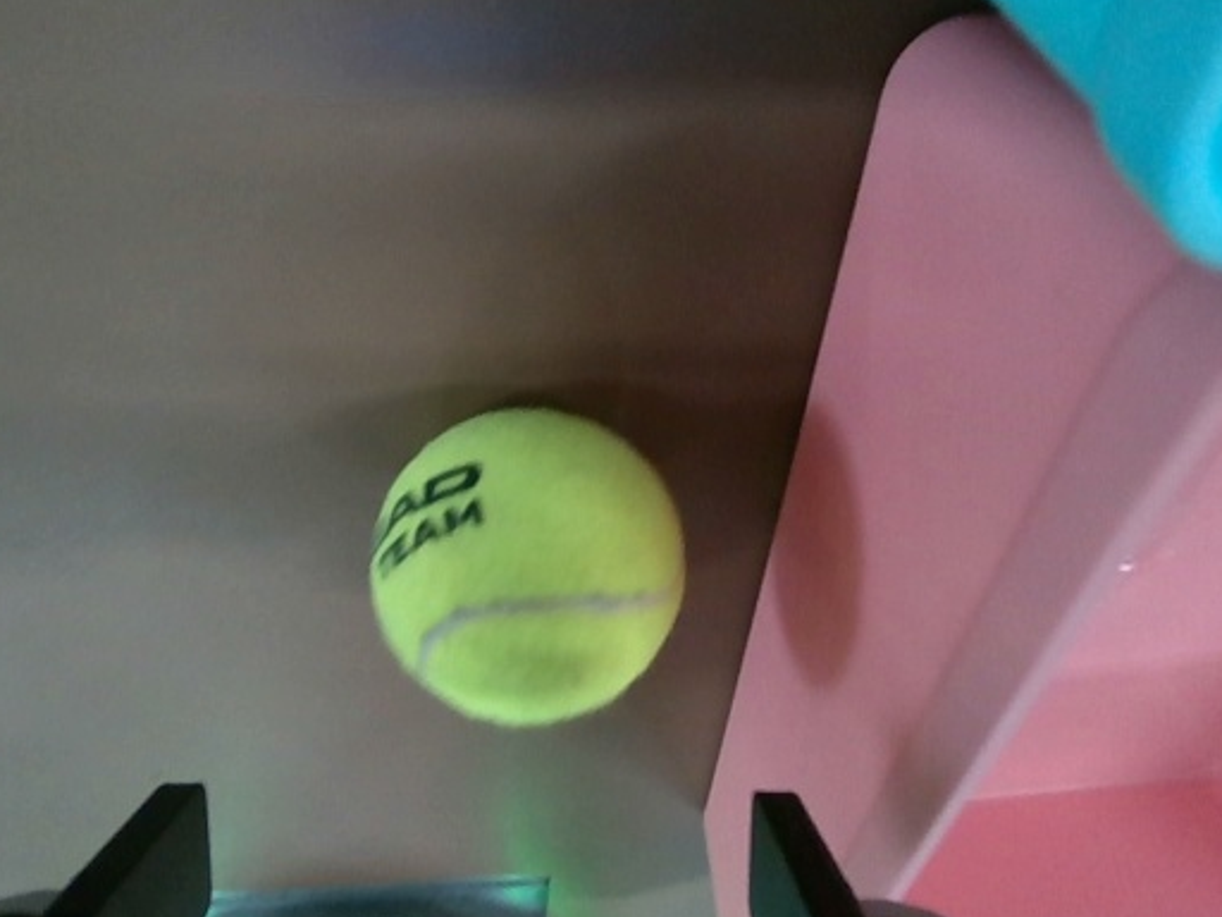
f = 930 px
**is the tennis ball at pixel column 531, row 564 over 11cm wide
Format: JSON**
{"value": false}

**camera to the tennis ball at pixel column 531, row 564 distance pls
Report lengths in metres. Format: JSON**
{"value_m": 0.17}

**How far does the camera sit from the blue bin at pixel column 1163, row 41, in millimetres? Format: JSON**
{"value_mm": 66}

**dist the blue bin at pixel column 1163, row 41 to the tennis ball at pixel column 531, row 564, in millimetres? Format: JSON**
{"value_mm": 121}

